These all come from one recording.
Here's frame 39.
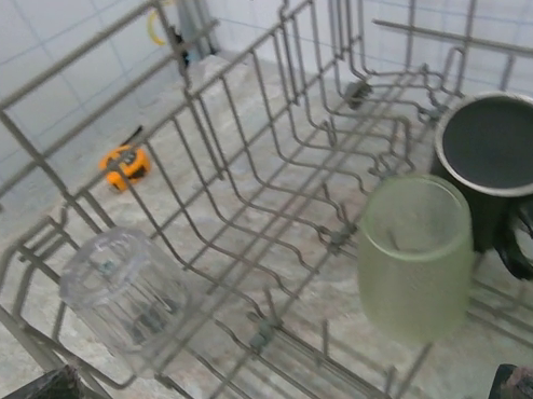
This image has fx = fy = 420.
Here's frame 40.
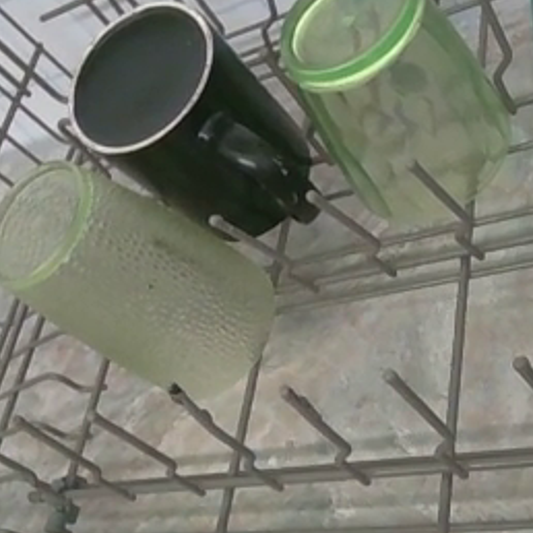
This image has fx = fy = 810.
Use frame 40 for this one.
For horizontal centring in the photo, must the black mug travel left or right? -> right
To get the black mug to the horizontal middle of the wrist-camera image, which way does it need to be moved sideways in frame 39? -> left
